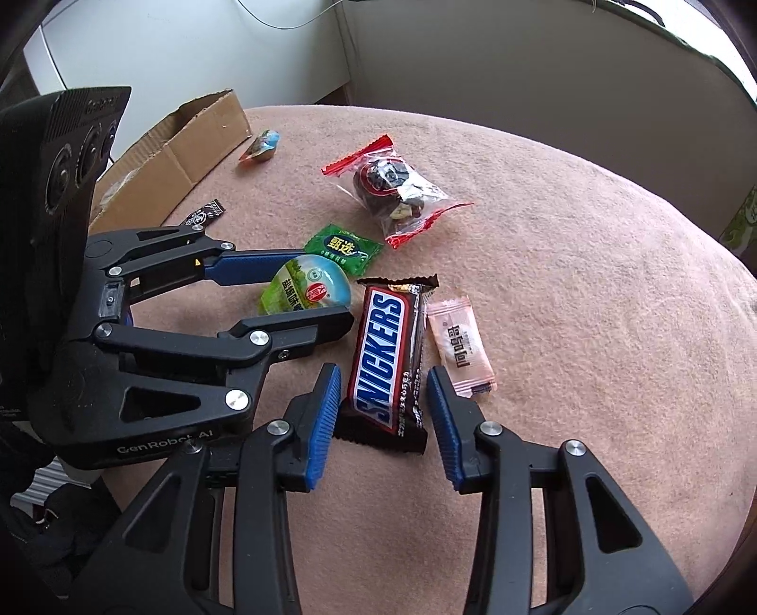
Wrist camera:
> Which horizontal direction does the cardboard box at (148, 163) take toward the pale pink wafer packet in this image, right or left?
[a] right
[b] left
[a]
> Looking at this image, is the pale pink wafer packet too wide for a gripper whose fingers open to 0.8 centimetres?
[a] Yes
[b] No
[a]
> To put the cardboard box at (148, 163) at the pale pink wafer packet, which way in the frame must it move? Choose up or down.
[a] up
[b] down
[b]
